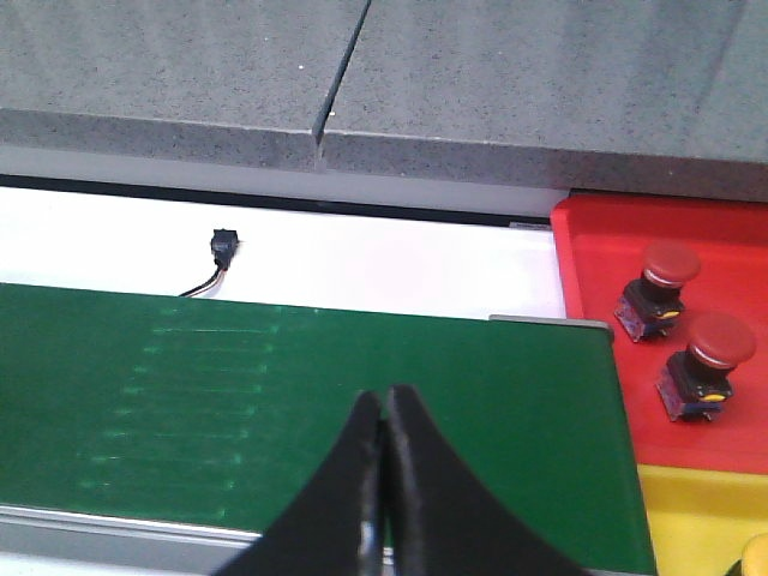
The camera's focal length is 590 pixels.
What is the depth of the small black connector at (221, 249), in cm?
51.2
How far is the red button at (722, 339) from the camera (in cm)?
38.2
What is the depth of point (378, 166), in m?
0.509
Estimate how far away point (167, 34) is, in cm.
61.8
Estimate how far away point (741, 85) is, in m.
0.544
